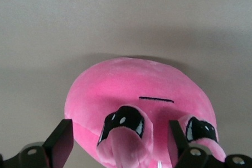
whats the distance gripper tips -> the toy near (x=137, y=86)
2.4in

